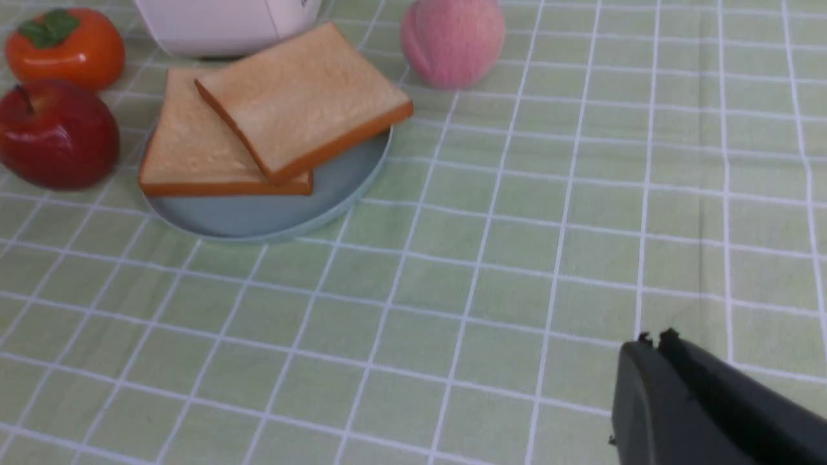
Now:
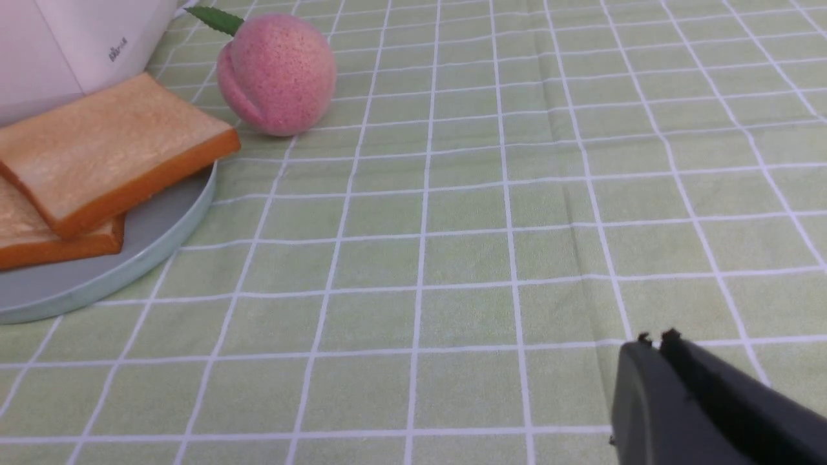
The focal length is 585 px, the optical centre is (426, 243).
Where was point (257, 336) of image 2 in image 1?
[421, 293]
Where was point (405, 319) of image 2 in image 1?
[541, 302]
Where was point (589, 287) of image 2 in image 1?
[705, 305]
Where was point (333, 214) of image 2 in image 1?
[487, 189]
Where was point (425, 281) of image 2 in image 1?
[561, 271]
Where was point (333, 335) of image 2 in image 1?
[481, 304]
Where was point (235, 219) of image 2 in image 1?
[403, 179]
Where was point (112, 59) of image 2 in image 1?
[303, 4]
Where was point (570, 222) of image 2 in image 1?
[699, 237]
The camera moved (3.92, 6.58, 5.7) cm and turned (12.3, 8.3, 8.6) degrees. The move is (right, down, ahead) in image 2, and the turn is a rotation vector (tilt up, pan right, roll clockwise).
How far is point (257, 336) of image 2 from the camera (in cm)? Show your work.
Same point in image 1: (421, 293)
Lens distortion: small
With the camera's turn undone = (421, 293) rotated by (-12.3, -8.3, -8.6) degrees = (351, 432)
Shift in y = 432 - 336 = 96 px
Pixels from centre = 432 - 243 = 189 px
Depth = (focal length × move down - pixels from centre × move ahead) / shift = (585 × 6.58 - 189 × 5.7) / 96 = (3849.3 - 1077.3) / 96 = 2772 / 96 = 28.9 cm
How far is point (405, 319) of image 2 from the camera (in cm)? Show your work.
Same point in image 1: (541, 302)
Lens distortion: small
With the camera's turn undone = (541, 302) rotated by (-12.3, -8.3, -8.6) degrees = (475, 419)
Shift in y = 419 - 319 = 100 px
Pixels from centre = 419 - 243 = 176 px
Depth = (focal length × move down - pixels from centre × move ahead) / shift = (585 × 6.58 - 176 × 5.7) / 100 = (3849.3 - 1003.2) / 100 = 2846.1 / 100 = 28.5 cm
